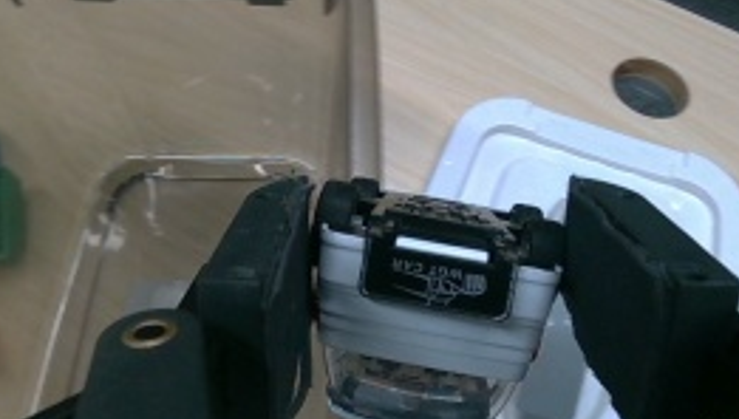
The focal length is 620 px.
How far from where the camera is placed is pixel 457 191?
331mm

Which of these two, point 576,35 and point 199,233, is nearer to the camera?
point 199,233

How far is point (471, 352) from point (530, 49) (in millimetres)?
337

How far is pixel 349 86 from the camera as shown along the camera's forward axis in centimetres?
20.6

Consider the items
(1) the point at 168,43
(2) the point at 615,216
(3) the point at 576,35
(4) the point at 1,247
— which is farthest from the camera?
(3) the point at 576,35

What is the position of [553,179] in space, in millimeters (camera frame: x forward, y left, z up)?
(335, -101, 16)

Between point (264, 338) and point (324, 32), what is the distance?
21.4cm

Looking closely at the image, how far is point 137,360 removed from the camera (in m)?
0.062

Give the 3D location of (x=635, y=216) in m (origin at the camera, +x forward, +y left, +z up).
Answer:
(0.084, -0.037, -0.001)

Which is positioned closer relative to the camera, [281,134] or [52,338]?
[52,338]

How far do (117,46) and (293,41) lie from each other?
8.0cm

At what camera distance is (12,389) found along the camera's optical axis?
27.2 centimetres

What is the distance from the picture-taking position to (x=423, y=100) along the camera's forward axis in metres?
0.371

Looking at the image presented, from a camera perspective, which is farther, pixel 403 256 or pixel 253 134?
pixel 253 134

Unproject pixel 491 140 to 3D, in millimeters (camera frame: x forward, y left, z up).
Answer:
(349, -70, 40)

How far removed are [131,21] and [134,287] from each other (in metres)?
0.126

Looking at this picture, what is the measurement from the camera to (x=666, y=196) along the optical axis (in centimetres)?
33.4

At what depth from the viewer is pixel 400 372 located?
0.339 feet

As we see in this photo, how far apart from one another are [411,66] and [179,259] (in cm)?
18.2

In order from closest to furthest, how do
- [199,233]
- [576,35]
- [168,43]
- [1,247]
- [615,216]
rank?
[615,216], [1,247], [168,43], [199,233], [576,35]

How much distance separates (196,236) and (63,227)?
0.065 metres

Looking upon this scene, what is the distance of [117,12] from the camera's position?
0.264 metres

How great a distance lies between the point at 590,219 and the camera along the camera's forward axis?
0.088 m
